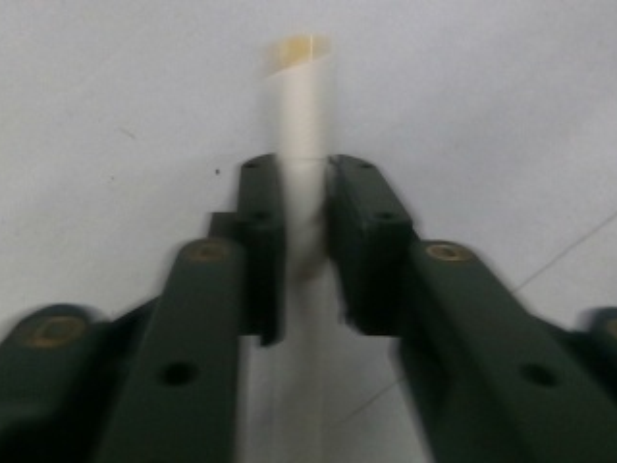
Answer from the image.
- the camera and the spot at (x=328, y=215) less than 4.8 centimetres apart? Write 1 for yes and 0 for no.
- 0
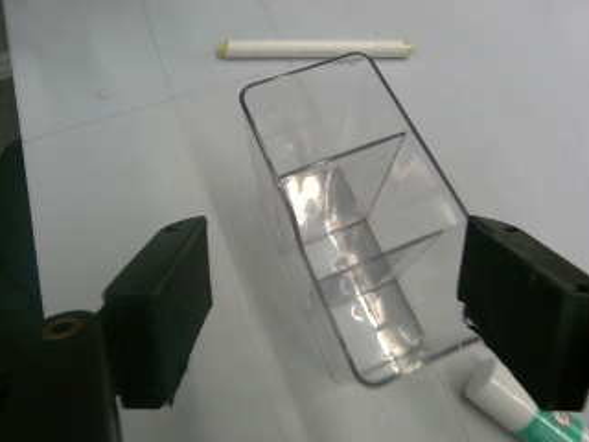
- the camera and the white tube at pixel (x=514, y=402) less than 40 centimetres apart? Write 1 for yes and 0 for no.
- 1
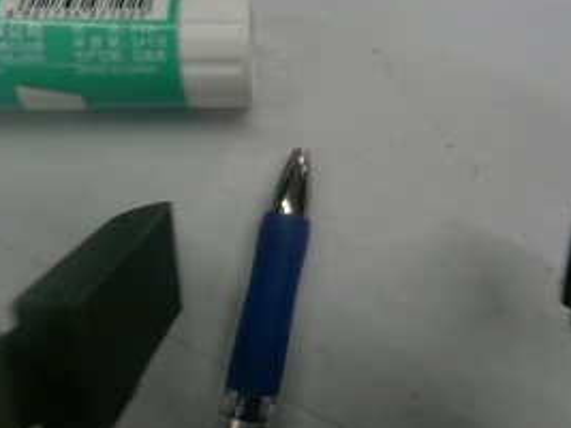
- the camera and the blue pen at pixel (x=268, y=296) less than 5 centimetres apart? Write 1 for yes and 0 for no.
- 0
